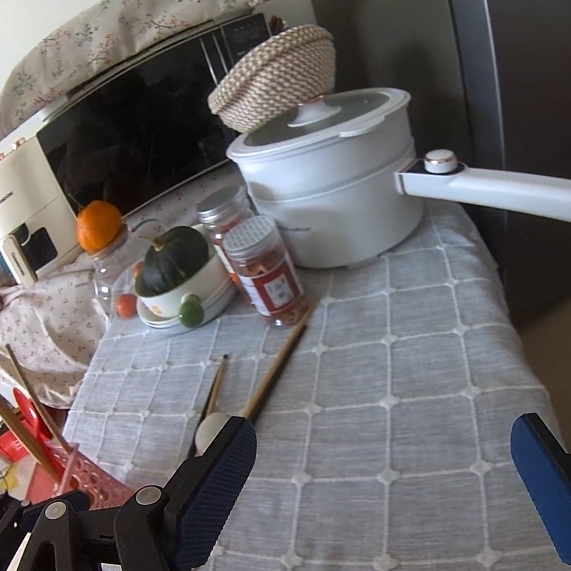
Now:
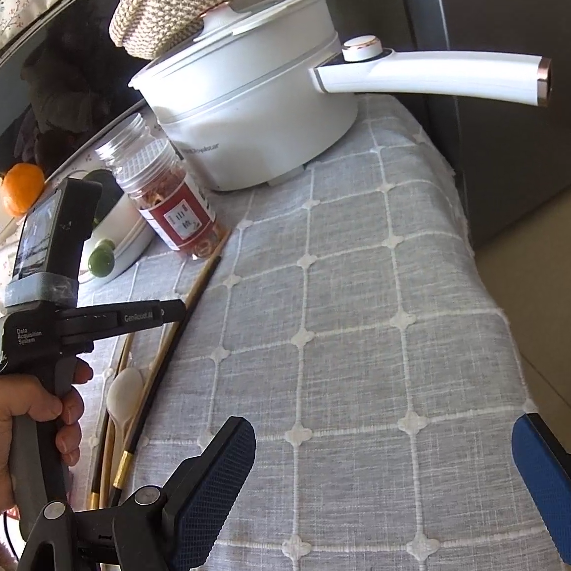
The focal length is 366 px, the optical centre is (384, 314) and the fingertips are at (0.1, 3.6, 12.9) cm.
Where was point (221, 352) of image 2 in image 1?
[314, 408]
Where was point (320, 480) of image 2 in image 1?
[407, 510]
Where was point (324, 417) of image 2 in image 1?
[411, 462]
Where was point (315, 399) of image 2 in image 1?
[403, 449]
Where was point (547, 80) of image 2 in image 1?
out of view
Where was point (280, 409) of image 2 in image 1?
[373, 456]
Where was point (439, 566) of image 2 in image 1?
[502, 570]
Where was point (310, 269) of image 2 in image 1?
[393, 346]
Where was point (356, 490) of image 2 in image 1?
[437, 516]
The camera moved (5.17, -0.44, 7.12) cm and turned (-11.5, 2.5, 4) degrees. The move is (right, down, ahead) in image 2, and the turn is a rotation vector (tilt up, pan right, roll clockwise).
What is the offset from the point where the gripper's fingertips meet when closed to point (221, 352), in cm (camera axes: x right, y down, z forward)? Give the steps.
In image 1: (314, 408)
Lens distortion: too large to triangulate
Depth: about 26.3 cm
Right of the camera: about -12.7 cm
Down from the camera: about 2.9 cm
From the fingertips = (right, down, depth) - fingertips = (-12.7, 2.9, 26.3) - (0.1, 3.6, 12.9) = (-12.8, -0.7, 13.4) cm
Between the fingers? no
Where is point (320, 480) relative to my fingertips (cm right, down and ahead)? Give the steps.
In image 1: (407, 510)
Lens distortion: too large to triangulate
Depth: about 19.5 cm
Right of the camera: about -3.8 cm
Down from the camera: about 9.7 cm
From the fingertips = (right, down, depth) - fingertips = (-3.8, 9.7, 19.5) - (0.1, 3.6, 12.9) = (-3.9, 6.1, 6.6) cm
Between the fingers? no
